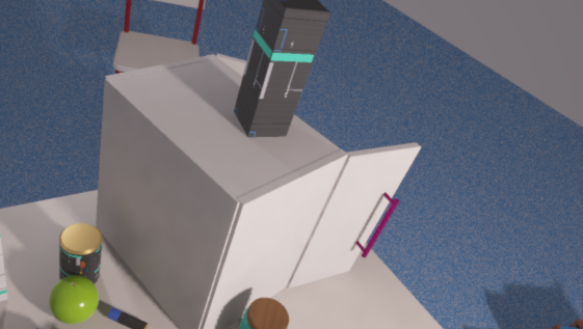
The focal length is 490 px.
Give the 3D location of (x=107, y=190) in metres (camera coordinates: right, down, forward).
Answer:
(-0.354, 0.050, 0.909)

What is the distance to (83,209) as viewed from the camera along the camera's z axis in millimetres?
1024

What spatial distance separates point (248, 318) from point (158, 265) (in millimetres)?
194

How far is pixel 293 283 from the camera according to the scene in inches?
40.32

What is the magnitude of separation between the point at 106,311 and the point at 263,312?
29.4 cm

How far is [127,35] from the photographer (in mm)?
2607

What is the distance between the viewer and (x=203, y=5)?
262.4 cm

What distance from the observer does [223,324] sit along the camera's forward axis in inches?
35.00

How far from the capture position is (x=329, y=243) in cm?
98.5

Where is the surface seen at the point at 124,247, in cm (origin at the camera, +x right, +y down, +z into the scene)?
(-33.0, 16.5, 93.5)

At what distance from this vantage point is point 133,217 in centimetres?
87.0

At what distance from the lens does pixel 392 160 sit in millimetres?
893

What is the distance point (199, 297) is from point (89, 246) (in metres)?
0.216

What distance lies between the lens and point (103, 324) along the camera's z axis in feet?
2.743

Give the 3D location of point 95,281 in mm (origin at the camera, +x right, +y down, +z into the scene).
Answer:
(-370, 222, 885)
